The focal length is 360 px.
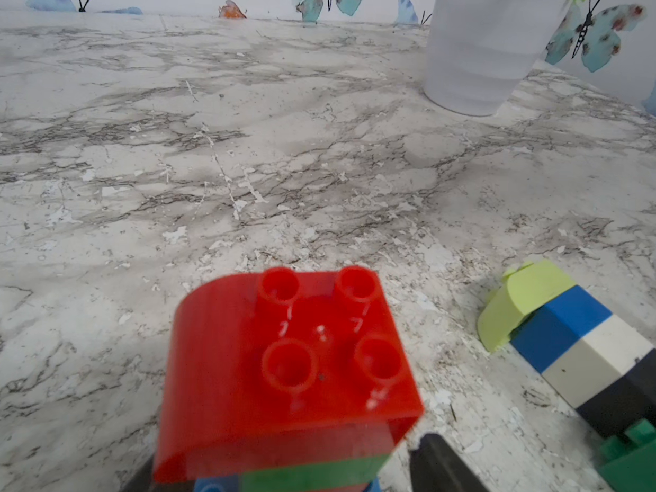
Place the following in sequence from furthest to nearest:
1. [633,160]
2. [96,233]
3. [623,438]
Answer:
[633,160] > [96,233] > [623,438]

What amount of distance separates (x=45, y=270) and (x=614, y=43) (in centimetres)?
78.9

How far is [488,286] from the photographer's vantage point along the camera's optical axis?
0.228 m

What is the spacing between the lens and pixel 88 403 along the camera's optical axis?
13.8 cm

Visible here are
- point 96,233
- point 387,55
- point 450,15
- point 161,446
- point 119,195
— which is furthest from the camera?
point 387,55

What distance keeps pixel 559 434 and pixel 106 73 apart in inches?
16.91

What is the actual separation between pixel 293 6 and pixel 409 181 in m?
0.415

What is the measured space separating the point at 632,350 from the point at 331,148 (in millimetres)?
228

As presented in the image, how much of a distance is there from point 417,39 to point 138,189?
20.92 inches

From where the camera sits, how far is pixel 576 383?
0.581 feet

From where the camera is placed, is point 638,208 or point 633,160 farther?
point 633,160

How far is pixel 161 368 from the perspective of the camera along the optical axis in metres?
0.153

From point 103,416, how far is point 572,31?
81.6 cm

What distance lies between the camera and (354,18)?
0.606 m

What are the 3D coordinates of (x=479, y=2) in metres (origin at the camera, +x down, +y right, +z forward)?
(-0.208, 0.136, 0.336)

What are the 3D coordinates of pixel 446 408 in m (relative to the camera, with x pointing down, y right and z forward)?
(0.070, 0.053, 0.168)

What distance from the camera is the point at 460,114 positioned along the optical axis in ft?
1.338

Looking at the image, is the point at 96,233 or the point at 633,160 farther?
the point at 633,160

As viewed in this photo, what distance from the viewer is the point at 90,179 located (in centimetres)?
22.6

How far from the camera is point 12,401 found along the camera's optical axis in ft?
0.434

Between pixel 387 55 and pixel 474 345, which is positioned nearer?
pixel 474 345

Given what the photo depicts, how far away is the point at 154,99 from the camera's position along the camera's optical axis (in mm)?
312

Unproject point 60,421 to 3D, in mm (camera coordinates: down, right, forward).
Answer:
(64, -105, 131)
